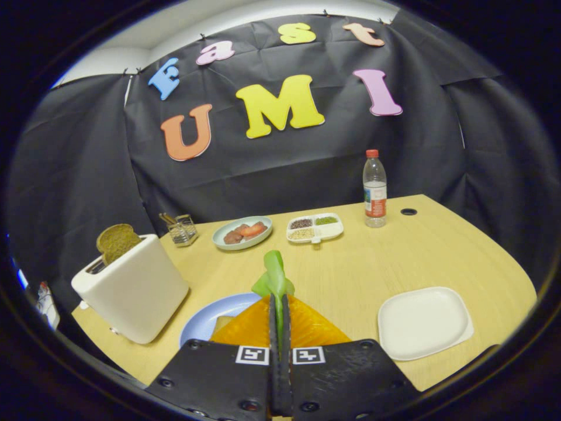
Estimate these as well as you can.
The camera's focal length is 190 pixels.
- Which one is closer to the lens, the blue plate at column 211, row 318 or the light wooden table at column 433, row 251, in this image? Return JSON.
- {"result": "blue plate"}
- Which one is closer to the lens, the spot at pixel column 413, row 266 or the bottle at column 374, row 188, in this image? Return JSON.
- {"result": "spot at pixel column 413, row 266"}
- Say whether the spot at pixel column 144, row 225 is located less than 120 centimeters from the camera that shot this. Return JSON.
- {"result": true}
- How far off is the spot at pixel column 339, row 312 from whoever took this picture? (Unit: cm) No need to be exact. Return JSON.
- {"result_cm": 24}
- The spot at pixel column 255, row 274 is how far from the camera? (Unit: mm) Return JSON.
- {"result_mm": 397}
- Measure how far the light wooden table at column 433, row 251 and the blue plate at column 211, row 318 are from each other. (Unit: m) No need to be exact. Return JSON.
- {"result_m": 0.47}
